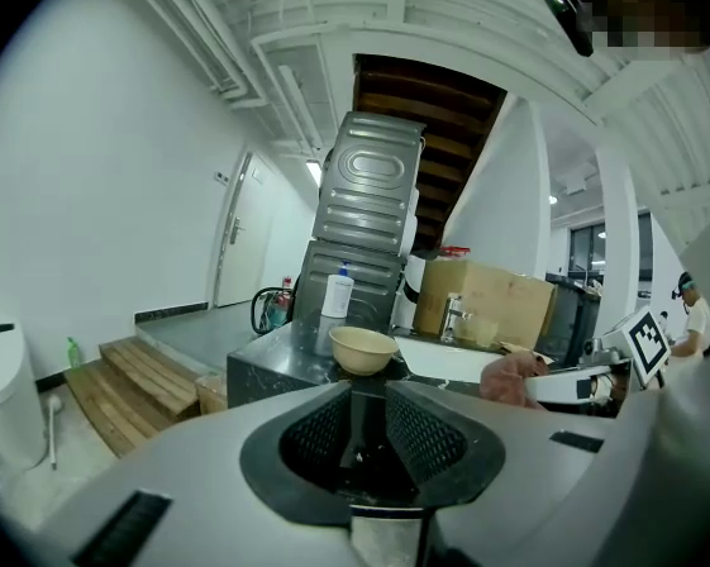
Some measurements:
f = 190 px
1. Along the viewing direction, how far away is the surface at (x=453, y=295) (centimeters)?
66.1 centimeters
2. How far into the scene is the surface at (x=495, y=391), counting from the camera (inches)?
6.2 inches
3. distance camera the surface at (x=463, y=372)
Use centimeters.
36.4 centimeters
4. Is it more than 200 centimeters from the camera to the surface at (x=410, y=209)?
nope
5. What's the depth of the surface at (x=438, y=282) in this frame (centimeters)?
93.0 centimeters
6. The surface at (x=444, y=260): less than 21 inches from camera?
nope
